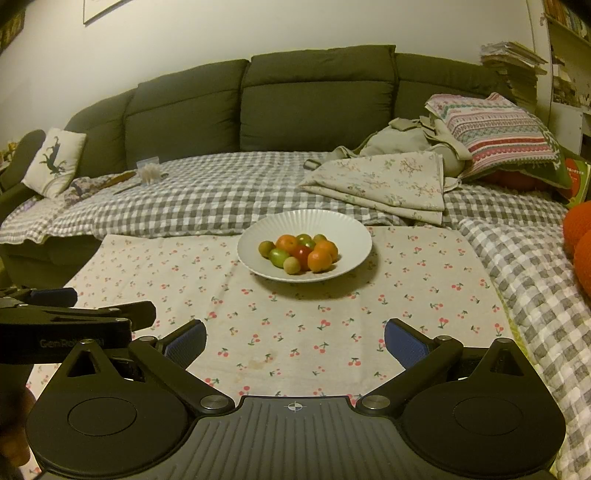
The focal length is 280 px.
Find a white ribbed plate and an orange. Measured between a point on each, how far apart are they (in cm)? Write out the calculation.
White ribbed plate: pixel (351, 237), depth ≈ 45.1 cm
Orange: pixel (318, 260), depth ≈ 38.0 cm
Difference in the image plane ≈ 7.1 cm
Depth difference = 45.1 − 38.0 = 7.1 cm
Total distance = √(difference in the image plane² + depth difference²) = √(7.1² + 7.1²) = 10.0 cm
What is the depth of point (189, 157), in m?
0.950
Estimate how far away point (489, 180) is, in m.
0.558
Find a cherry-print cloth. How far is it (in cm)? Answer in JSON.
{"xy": [276, 339], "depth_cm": 32.4}
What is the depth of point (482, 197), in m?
0.500
